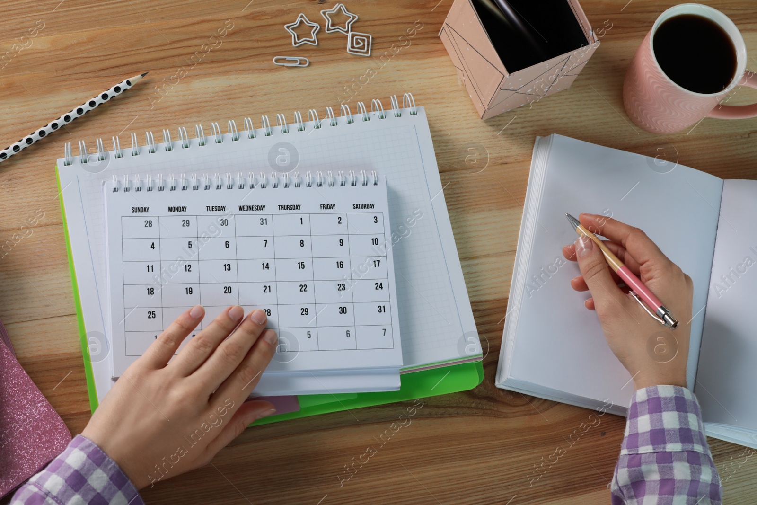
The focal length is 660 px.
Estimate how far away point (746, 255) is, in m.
0.538
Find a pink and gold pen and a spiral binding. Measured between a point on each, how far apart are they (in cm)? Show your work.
Pink and gold pen: at (629, 279), depth: about 49.2 cm
Spiral binding: at (250, 129), depth: about 53.8 cm
Gap across the image: about 31.4 cm
Depth gap = 53.8 - 49.2 = 4.6 cm
Straight-line distance = sqrt(gap across the image^2 + depth gap^2) = sqrt(31.4^2 + 4.6^2) = 31.7 cm
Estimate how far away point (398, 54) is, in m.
0.565
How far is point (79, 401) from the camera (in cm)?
50.0
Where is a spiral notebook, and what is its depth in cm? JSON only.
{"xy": [284, 157], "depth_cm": 53.3}
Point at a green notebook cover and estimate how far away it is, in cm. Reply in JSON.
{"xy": [312, 401], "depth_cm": 50.1}
